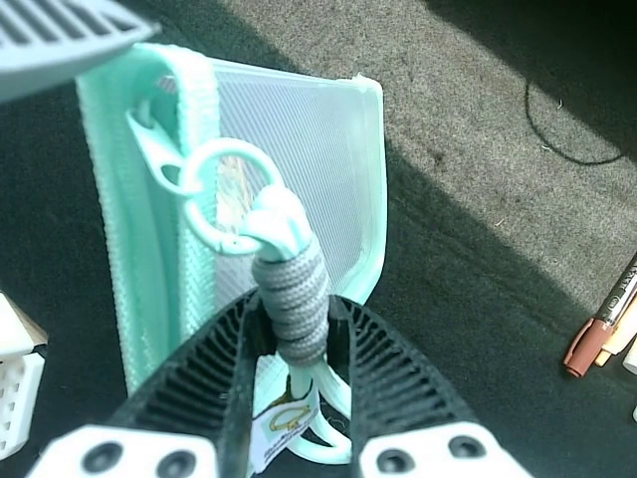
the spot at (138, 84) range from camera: 10.9 centimeters
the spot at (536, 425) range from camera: 29.8 centimeters
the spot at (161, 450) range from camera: 7.3 centimeters
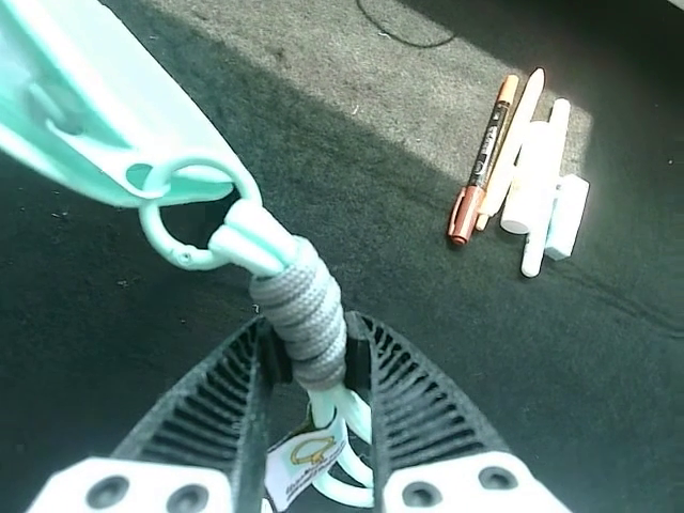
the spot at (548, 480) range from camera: 30.1 centimeters
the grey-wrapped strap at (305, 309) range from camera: 12.1 centimeters
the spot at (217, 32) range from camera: 31.6 centimeters
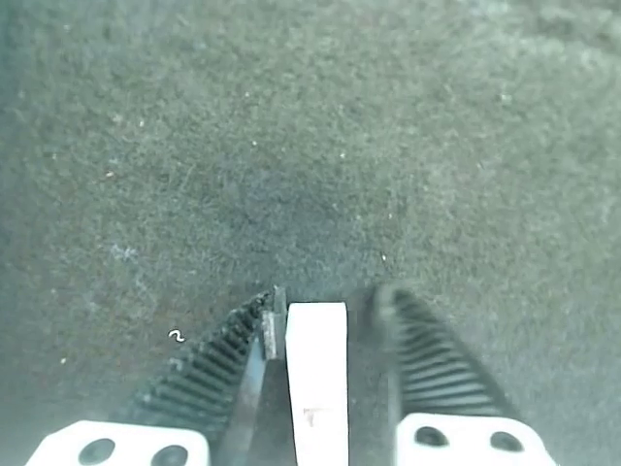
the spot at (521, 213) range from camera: 13.3 centimeters
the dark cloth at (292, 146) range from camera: 12.7 centimeters
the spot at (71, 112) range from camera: 12.5 centimeters
